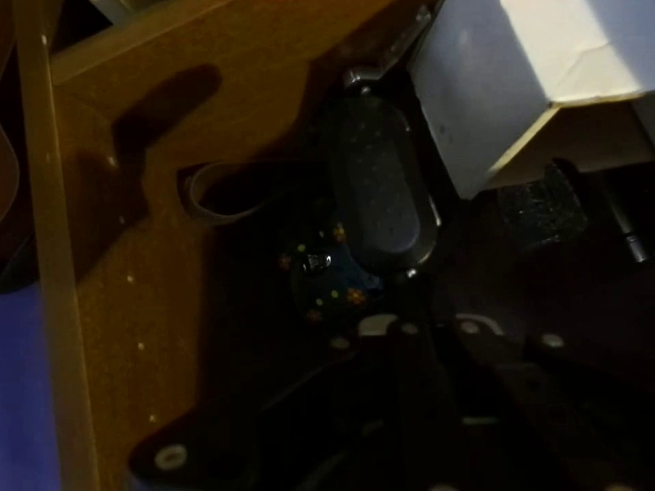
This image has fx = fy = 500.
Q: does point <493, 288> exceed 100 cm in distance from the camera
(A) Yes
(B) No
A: B
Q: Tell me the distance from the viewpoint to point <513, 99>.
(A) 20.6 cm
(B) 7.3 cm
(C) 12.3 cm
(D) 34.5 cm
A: A
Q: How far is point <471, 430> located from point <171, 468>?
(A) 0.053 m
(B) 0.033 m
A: A
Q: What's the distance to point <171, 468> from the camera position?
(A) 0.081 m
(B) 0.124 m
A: A
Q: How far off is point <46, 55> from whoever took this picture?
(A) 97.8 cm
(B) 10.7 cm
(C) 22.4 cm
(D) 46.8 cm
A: C
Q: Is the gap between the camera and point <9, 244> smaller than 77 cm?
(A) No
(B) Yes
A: B
